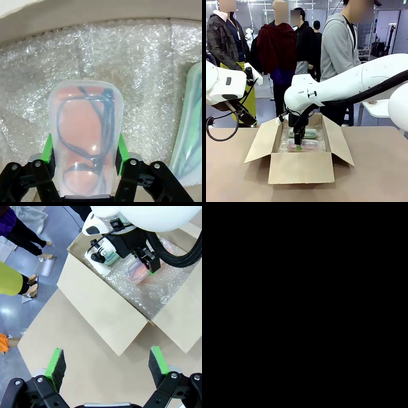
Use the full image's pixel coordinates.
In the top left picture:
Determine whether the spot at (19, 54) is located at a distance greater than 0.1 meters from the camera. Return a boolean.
True
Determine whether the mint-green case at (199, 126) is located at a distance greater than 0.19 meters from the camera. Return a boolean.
False
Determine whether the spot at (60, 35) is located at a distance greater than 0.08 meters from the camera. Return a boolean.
True
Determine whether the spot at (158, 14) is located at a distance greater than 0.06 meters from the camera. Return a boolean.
True
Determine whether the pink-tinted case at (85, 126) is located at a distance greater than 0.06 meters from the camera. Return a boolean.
True
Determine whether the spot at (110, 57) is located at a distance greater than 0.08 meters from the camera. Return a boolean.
True
